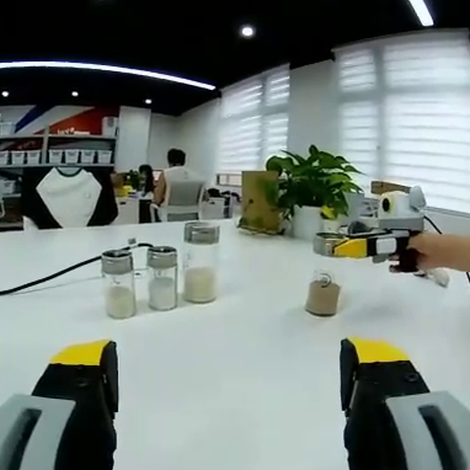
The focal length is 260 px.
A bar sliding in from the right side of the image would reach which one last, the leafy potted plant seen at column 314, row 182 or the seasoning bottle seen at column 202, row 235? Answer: The seasoning bottle.
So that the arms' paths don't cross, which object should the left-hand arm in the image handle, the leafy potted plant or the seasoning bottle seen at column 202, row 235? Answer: The seasoning bottle.
